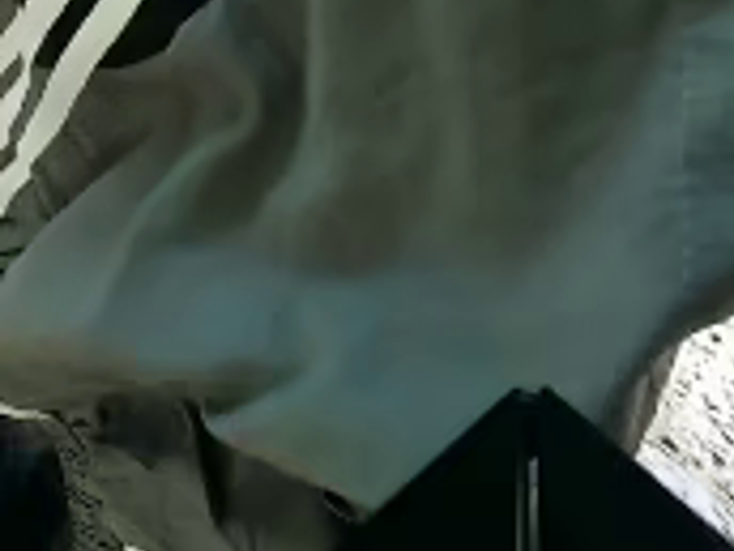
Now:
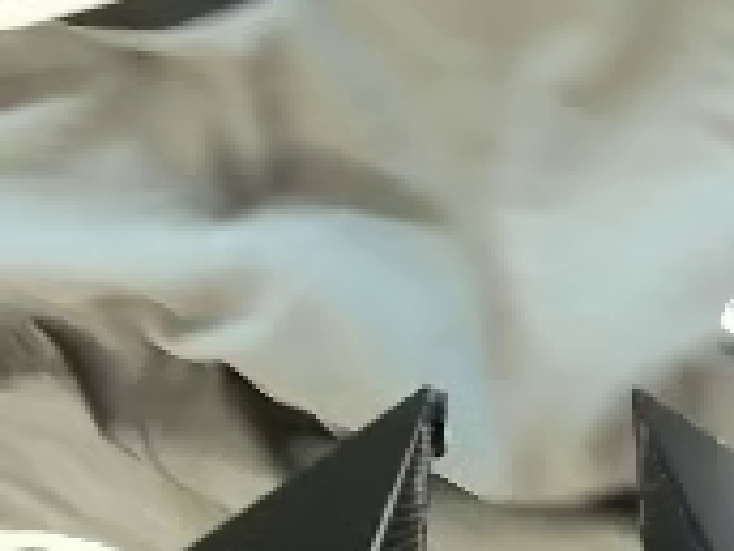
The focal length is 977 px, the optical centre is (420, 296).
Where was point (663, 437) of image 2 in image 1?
on the gripper
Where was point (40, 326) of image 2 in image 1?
[178, 417]
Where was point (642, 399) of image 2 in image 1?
on the gripper
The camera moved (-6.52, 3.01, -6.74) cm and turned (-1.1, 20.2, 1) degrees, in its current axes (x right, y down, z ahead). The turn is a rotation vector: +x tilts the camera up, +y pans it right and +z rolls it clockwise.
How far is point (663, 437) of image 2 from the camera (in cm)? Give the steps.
Same point in image 1: it moves with the camera, so can't triangulate
Depth: about 14.2 cm
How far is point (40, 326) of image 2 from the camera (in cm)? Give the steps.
Same point in image 1: (178, 417)
Lens distortion: small
Corrected for the turn = (178, 417) rotated by (1.1, -20.2, -1) degrees = (-238, 425)
Shift in x = -238 - 40 = -278 px
Pixels from centre = -238 - 420 = -658 px
Depth = (focal length * move right - pixels from centre * move ahead) / shift = (977 * (-6.52) - (-658) * (-6.74)) / (-278) = (-6370.04 - 4434.92) / (-278) = -10804.96 / (-278) = 38.9 cm
